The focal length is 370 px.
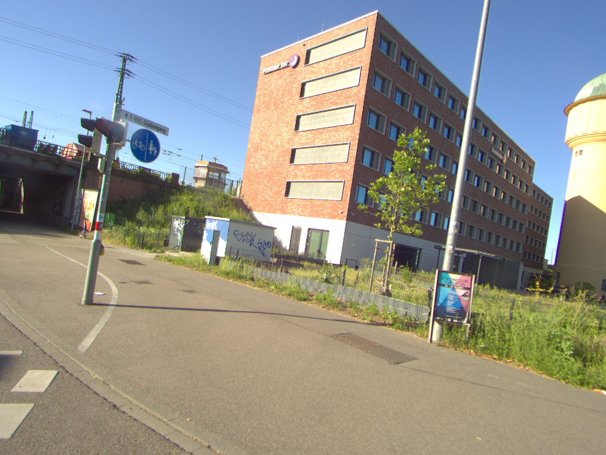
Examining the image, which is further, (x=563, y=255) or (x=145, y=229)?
(x=563, y=255)

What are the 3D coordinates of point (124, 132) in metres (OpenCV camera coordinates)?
(-2.98, -1.52, 6.13)

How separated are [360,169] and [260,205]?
38.2ft

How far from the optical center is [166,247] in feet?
71.3

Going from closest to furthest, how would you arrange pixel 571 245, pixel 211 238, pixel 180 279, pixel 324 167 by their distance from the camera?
pixel 180 279
pixel 211 238
pixel 324 167
pixel 571 245

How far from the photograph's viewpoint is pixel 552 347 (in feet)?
19.6

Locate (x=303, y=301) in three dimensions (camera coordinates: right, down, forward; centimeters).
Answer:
(0, 178, 929)

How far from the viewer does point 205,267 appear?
530 inches

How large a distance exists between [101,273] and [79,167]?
25.0 meters

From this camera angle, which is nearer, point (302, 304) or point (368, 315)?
point (368, 315)

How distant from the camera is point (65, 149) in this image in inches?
1363

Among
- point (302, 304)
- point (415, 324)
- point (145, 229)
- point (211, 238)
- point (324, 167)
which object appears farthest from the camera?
point (324, 167)

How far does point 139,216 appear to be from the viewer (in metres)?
27.6

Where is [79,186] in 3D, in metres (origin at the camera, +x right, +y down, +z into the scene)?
(-16.38, -2.88, 26.77)

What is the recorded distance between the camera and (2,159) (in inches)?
1060

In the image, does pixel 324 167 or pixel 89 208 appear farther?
pixel 324 167

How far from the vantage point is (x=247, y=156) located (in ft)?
131

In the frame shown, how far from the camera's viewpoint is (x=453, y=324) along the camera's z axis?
669 cm

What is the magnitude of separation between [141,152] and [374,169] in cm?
2663

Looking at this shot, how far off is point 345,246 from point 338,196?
160 inches

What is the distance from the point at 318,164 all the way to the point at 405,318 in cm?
2509

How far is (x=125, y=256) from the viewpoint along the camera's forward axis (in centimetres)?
1532

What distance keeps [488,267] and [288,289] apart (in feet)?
102
